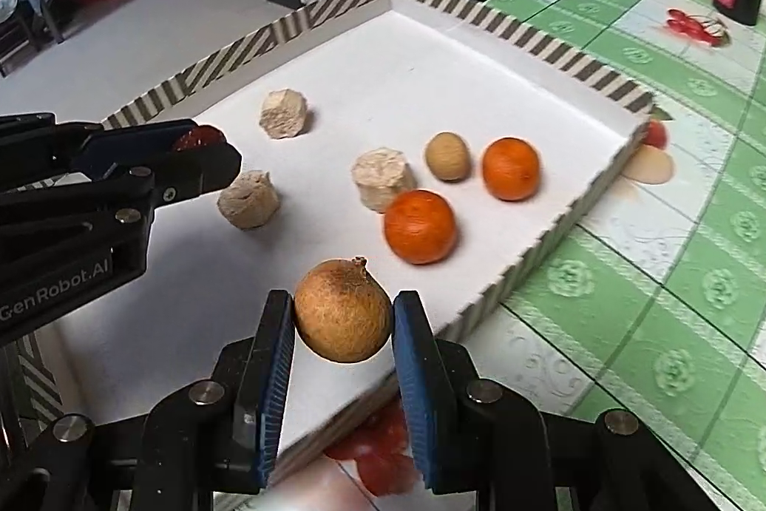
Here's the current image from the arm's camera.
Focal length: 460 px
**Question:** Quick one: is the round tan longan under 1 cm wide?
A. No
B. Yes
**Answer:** A

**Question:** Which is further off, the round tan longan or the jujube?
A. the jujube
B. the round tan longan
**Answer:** A

